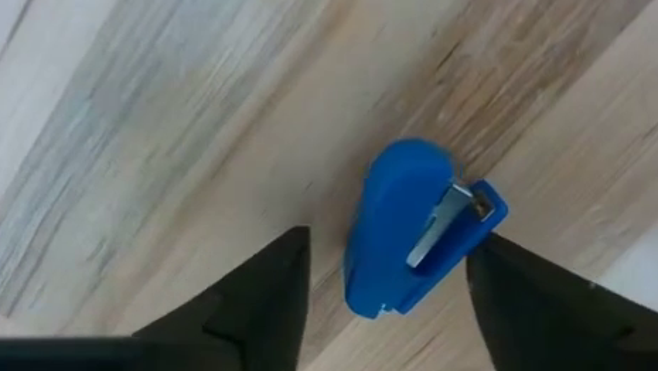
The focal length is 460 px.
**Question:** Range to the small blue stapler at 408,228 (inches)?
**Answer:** 3.9 inches.

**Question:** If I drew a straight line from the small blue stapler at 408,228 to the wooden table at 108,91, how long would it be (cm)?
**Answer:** Straight line: 7.3 centimeters.

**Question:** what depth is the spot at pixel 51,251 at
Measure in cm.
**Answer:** Approximately 11.8 centimeters.

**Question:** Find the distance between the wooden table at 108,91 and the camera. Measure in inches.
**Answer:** It's about 4.0 inches away.

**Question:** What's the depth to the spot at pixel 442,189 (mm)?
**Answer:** About 96 millimeters.

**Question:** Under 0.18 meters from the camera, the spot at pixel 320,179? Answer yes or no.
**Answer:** Yes

